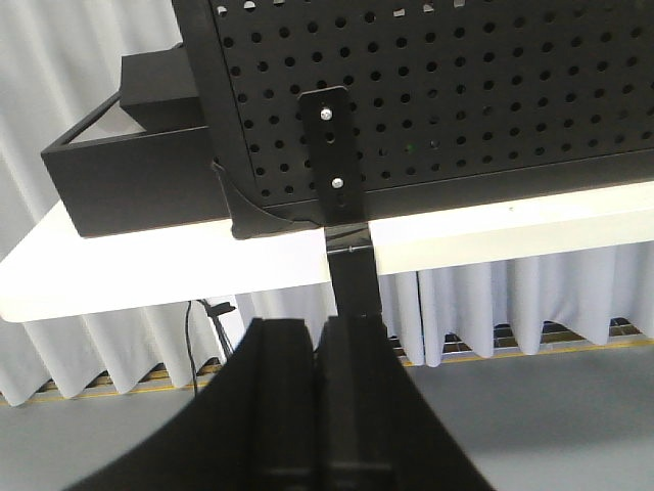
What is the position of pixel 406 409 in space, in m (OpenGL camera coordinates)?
(0.014, -0.029, -0.079)

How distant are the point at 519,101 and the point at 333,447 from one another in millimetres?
278

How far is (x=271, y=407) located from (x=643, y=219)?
0.31 meters

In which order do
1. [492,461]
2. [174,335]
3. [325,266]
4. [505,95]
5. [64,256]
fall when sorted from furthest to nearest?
[174,335] > [492,461] > [64,256] > [325,266] > [505,95]

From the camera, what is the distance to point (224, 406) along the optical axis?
7.9 centimetres

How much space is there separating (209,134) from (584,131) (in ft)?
0.76

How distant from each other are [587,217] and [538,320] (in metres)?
1.04

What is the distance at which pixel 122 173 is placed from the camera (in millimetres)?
364

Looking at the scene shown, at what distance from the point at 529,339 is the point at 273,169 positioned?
3.792 ft

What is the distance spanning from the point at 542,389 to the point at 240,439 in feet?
4.35

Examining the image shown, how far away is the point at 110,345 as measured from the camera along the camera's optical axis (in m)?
1.34

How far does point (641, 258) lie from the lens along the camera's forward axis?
3.974ft

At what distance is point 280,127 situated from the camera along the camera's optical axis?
0.31 meters

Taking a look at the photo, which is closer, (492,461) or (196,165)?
(196,165)

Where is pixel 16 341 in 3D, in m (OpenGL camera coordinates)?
(-0.809, -0.319, -1.377)

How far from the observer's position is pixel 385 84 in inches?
11.68

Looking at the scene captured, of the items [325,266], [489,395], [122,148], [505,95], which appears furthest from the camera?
[489,395]

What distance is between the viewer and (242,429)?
74mm

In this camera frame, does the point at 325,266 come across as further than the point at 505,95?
Yes

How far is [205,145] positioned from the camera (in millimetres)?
351

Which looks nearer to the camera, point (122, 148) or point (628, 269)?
point (122, 148)

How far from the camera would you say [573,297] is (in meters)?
1.26

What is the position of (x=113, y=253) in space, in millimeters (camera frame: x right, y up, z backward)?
(-147, -21, -370)
